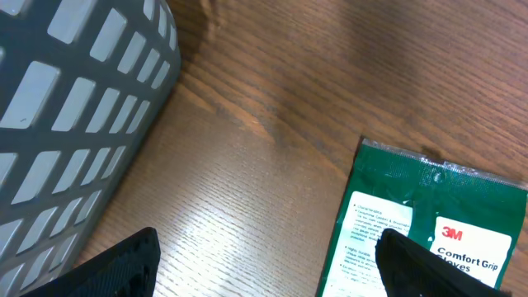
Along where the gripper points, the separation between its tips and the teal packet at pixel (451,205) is ten centimetres.
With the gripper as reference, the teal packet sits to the right.
